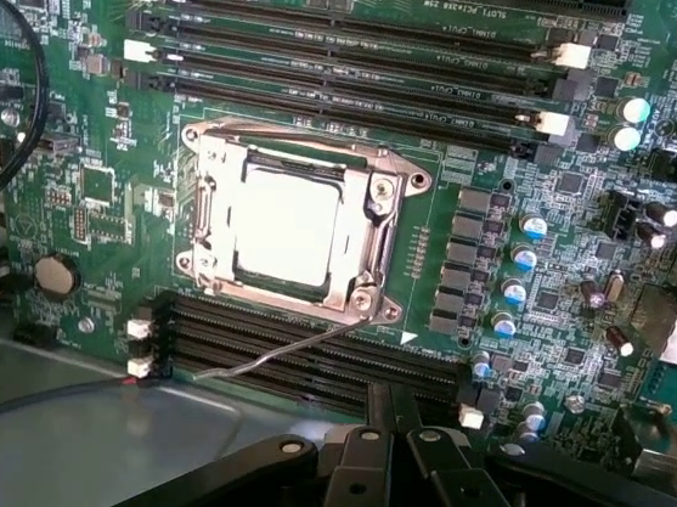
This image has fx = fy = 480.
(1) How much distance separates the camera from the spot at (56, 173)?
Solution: Approx. 218 millimetres
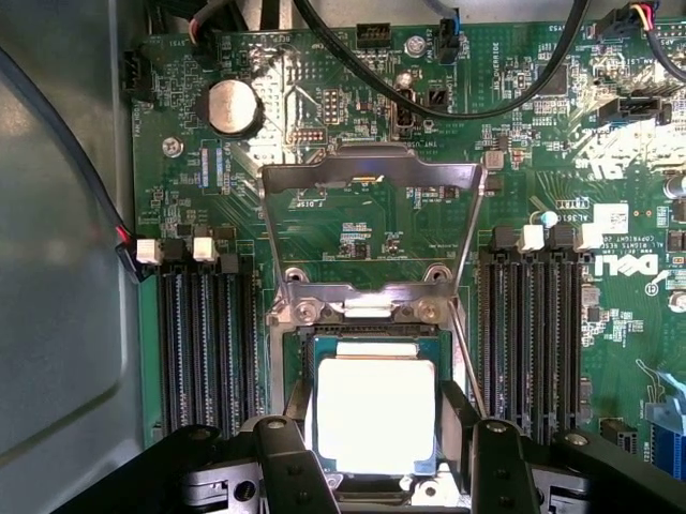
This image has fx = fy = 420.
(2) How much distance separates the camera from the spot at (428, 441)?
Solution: Approx. 134 millimetres
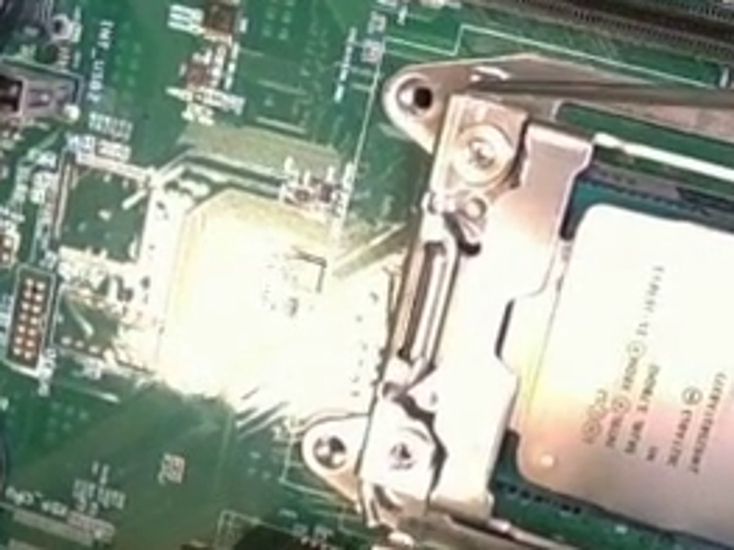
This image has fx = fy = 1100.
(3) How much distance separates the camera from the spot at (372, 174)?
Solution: Approx. 165 millimetres
